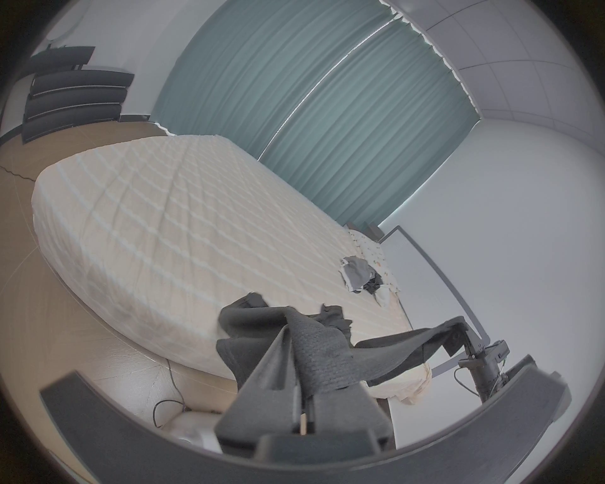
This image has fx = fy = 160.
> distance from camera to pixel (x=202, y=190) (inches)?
It's roughly 22.1 in from the lens.
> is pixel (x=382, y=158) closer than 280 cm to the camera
Yes
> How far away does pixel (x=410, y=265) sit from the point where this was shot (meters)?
The depth is 1.338 m.
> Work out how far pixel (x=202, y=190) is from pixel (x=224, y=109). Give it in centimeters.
Approximately 156.1 cm.
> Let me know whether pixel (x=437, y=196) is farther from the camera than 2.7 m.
No
